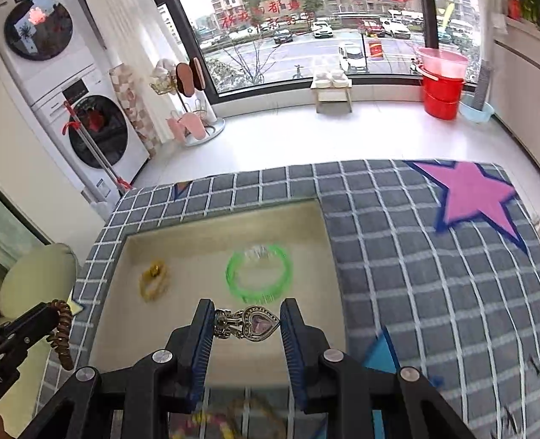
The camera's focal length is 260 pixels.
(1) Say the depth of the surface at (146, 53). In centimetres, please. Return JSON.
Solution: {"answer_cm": 141.0}
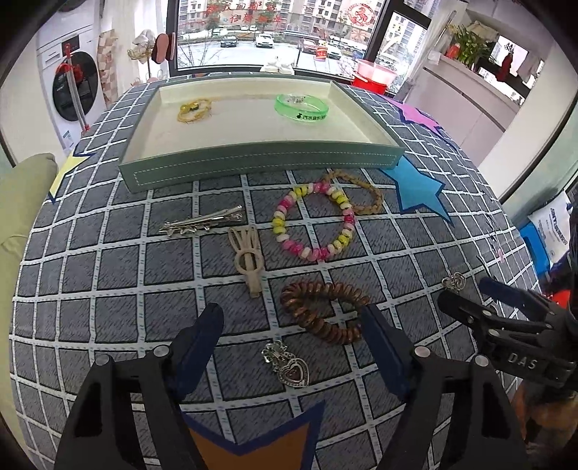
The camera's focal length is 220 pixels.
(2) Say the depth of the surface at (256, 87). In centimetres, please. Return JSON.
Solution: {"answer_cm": 27.8}
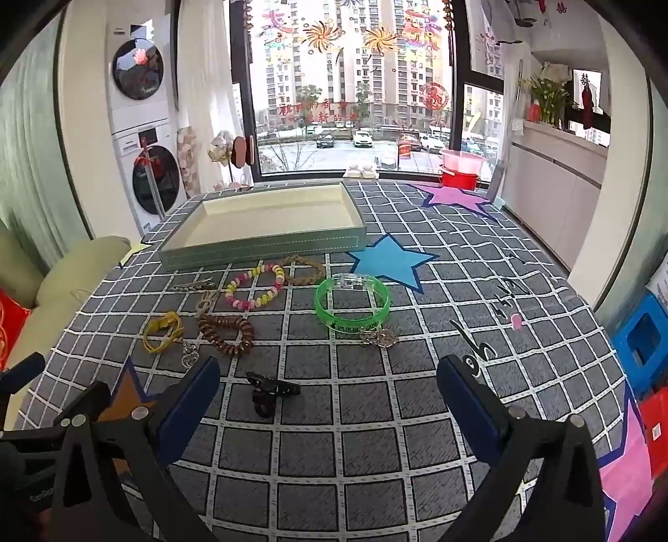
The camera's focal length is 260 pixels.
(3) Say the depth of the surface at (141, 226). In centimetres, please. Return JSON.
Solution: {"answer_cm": 129.1}
